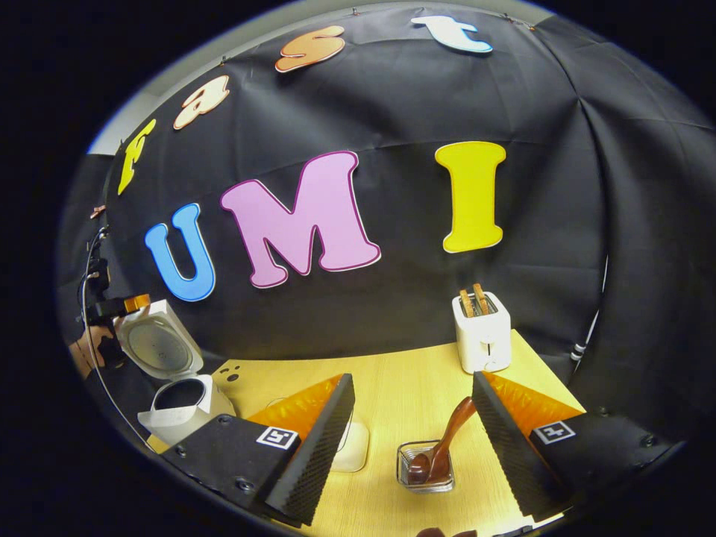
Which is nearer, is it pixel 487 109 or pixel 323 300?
pixel 487 109

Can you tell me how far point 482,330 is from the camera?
0.44 m

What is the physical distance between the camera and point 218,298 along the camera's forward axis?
659 millimetres

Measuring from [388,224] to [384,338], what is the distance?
1.236 ft

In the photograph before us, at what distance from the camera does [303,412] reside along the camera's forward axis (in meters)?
0.10

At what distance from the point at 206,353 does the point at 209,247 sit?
570 millimetres

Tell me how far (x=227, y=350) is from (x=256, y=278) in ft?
1.47

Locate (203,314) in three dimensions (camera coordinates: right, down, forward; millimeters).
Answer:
(-555, 170, 700)

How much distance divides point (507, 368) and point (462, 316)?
7.69 inches

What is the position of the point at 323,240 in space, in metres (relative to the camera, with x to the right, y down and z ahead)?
(-0.083, -0.074, 0.558)

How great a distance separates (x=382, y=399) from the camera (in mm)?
489

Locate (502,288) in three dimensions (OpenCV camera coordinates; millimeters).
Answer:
(401, 62, 578)

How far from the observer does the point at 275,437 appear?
6.6 cm

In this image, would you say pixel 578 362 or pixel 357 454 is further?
pixel 578 362

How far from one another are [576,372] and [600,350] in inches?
6.19

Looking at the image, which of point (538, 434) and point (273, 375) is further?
point (273, 375)

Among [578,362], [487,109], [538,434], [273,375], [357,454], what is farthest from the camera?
[273,375]

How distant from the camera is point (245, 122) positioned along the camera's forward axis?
1.495ft

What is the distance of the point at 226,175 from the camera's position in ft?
1.68

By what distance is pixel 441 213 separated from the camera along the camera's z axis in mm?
513

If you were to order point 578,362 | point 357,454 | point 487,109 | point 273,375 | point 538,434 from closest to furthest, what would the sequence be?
point 538,434, point 357,454, point 487,109, point 578,362, point 273,375

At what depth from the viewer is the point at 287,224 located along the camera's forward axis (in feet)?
1.80

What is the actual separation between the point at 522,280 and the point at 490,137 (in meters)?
0.44
